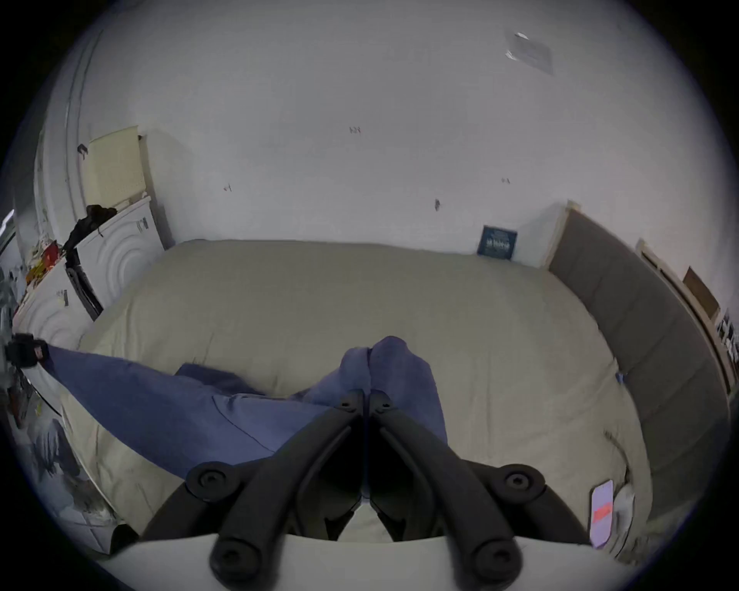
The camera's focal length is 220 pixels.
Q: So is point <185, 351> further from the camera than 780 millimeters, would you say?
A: Nope.
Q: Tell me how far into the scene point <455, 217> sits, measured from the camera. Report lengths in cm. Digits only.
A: 83
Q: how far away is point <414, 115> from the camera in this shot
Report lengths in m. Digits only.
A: 0.60
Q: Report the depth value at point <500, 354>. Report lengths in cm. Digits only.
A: 44
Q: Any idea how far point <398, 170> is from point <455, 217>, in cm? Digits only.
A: 30
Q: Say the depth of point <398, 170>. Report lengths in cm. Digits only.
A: 74
